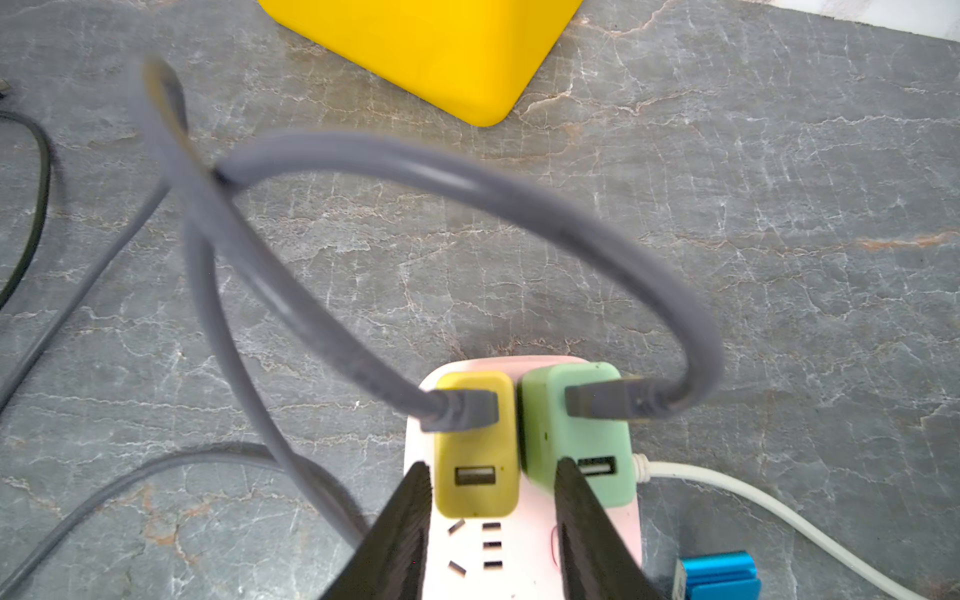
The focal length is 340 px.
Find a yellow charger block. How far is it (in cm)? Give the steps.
Location: (478, 490)
Edges: (434, 445), (517, 443)
Size in pixels = √((517 − 434)² + (445 − 443)²) = 83 px
Real size ≈ 2.5 cm
Depth = focal length × real size ÷ size in pixels = 340 × 2.5 ÷ 83 = 10.2 cm
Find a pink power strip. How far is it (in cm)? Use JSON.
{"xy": [491, 559], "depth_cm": 13.0}
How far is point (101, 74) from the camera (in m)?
0.246
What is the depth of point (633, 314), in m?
0.190
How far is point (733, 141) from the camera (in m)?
0.222
